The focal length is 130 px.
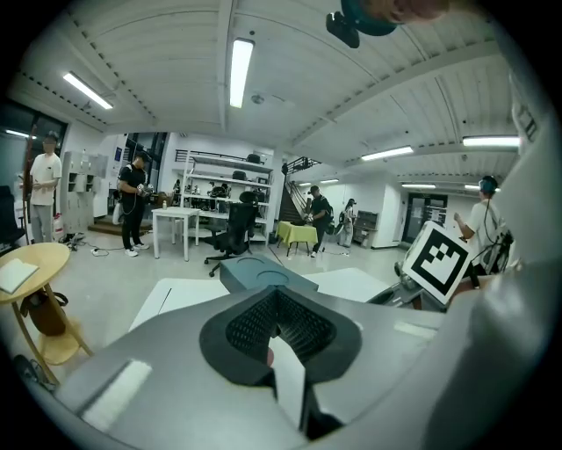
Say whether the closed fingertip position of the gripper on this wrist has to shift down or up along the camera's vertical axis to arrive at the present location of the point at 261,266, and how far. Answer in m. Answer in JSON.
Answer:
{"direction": "down", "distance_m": 0.076}

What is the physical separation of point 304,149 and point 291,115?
1.494 metres

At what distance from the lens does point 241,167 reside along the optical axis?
305.8 cm

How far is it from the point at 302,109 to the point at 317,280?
285.0 centimetres

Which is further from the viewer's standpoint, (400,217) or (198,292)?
(400,217)

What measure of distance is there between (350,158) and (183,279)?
5027 mm

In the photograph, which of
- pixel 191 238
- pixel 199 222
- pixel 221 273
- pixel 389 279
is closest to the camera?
pixel 221 273

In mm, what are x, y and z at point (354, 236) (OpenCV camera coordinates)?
(3049, 566, 4818)

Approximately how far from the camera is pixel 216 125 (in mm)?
2836

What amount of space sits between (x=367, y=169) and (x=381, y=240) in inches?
108.61

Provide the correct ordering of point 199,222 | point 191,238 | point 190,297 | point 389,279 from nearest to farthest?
point 190,297
point 389,279
point 191,238
point 199,222

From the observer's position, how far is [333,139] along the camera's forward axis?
295.3 centimetres

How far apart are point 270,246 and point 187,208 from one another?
6.758ft

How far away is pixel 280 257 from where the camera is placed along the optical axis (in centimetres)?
269.8

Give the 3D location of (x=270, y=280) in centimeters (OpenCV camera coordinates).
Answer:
(-1.6, 14.3, 31.0)

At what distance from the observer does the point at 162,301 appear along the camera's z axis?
23.1 centimetres

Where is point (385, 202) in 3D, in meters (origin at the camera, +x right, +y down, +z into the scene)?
(3.901, -0.728, 4.015)

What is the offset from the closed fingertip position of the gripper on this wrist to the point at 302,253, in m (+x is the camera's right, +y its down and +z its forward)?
(0.590, 0.687, 2.980)

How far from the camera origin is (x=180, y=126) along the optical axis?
2.518 metres

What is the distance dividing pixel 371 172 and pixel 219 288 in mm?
5925

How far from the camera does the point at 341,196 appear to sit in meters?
5.606

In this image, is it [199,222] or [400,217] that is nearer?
[199,222]

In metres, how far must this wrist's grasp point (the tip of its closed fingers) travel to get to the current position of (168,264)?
2.314

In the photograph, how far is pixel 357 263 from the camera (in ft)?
9.435

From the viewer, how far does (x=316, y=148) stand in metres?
3.657

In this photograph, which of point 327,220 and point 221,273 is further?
point 327,220

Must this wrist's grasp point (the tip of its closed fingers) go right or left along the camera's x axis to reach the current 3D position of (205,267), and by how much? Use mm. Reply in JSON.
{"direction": "left", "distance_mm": 1091}
